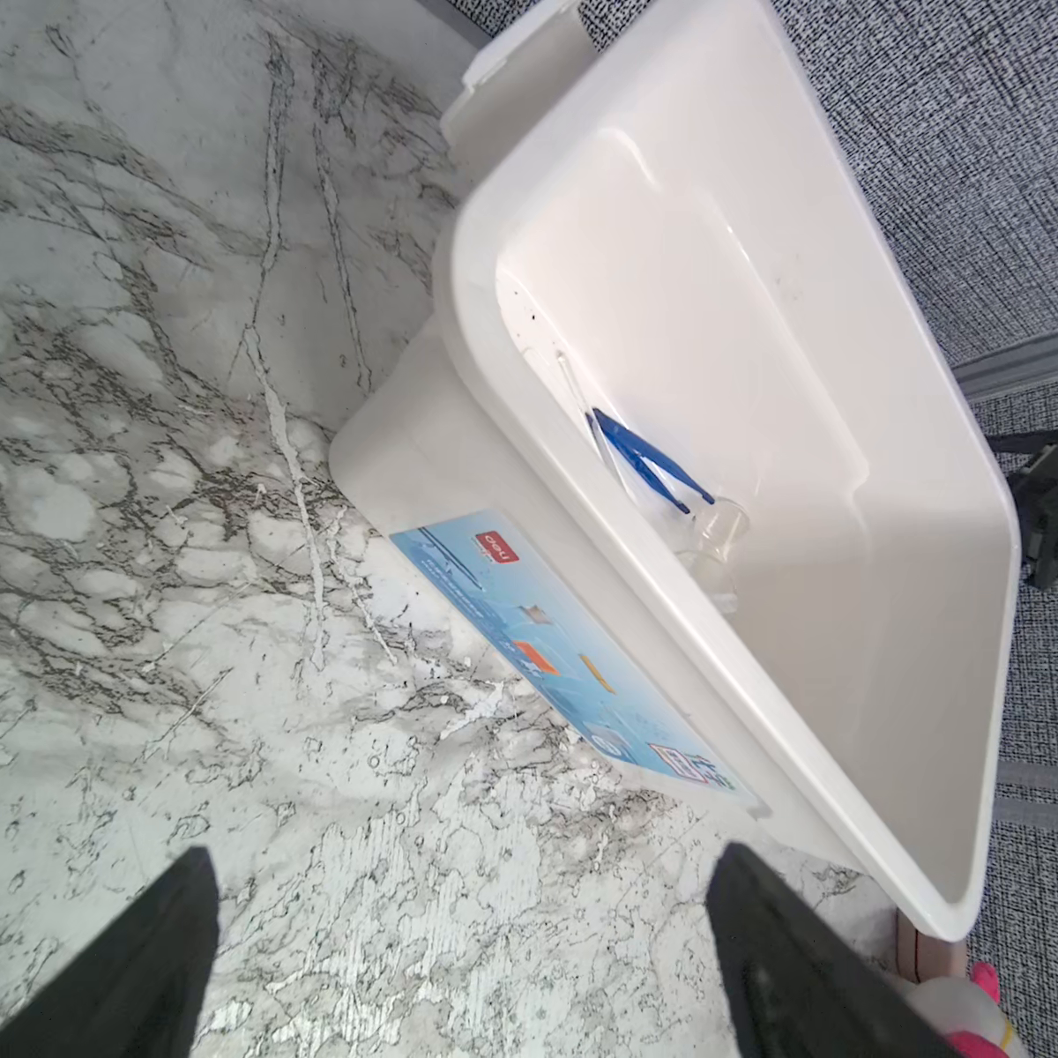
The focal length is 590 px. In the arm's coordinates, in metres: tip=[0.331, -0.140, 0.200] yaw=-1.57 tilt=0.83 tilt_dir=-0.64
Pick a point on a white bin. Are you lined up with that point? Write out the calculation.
White bin: pixel (663, 240)
Spot straight below the gripper: (208, 740)
Gap right in the image ≈ 0.197 m
Gap up in the image ≈ 0.238 m
Image right, in the arm's axes = (cos(yaw), sin(yaw)) = (cos(-1.57), sin(-1.57)) = (0.001, -1.000)
Image up, in the arm's axes = (-sin(yaw), cos(yaw)) = (1.000, 0.001)
Move = gap right × image right + gap up × image up = 0.197 × (0.001, -1.000) + 0.238 × (1.000, 0.001) = (0.238, -0.197) m
Goal = tip + move = (0.331, -0.140) + (0.238, -0.197) = (0.569, -0.337) m
Length of the move = √(0.238² + (-0.197)²) = 0.309 m
Lined up (within 0.02 m)? 0.309 ≥ 0.02, so no
